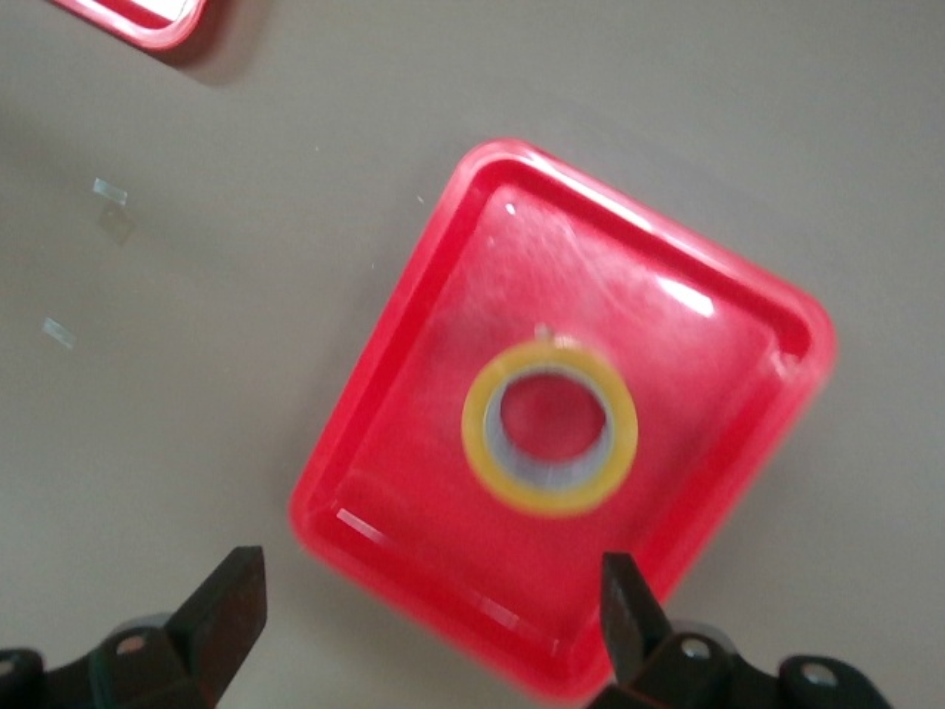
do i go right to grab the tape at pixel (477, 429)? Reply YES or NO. YES.
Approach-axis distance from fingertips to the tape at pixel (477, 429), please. 22 centimeters.
